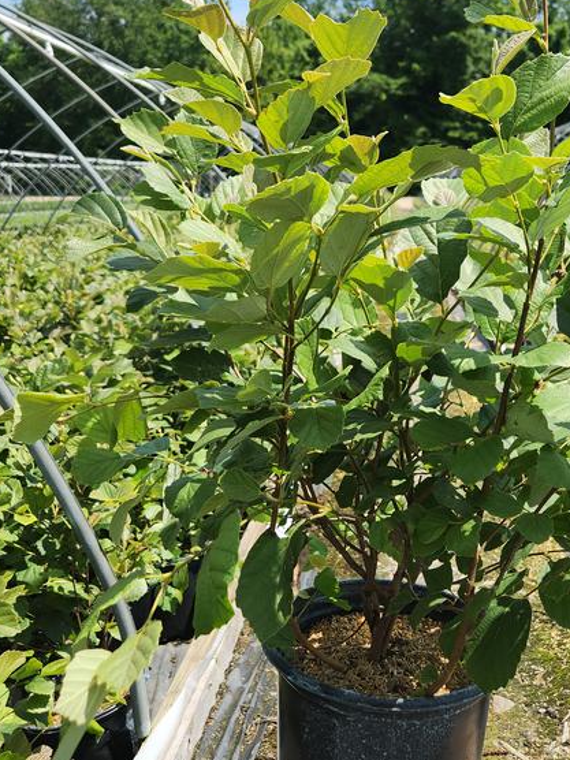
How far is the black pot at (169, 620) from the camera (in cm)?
262.9
